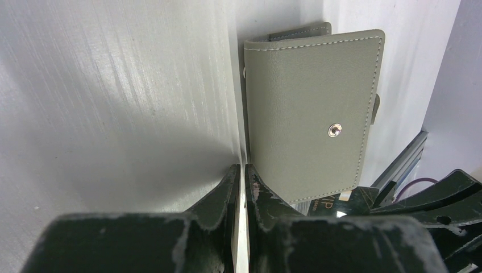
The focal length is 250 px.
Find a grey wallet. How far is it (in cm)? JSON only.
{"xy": [312, 67], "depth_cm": 12.2}
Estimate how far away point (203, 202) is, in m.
0.09
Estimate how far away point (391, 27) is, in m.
0.24
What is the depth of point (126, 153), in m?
0.10
